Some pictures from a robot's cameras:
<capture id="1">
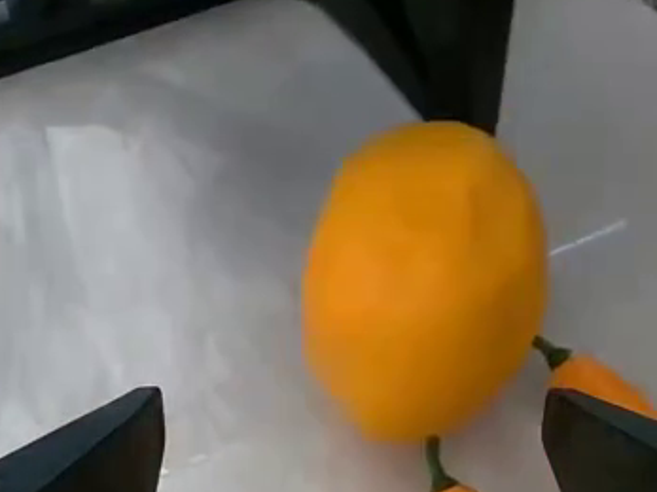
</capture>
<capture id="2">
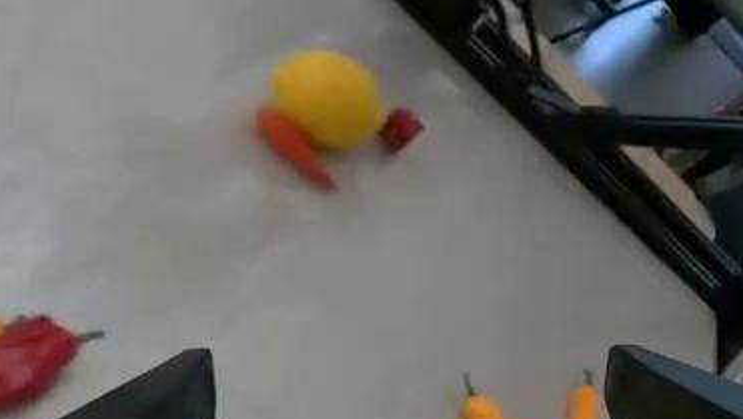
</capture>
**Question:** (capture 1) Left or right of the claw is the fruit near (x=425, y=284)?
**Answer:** Right.

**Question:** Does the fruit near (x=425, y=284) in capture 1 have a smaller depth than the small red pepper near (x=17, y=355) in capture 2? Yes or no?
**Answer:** Yes.

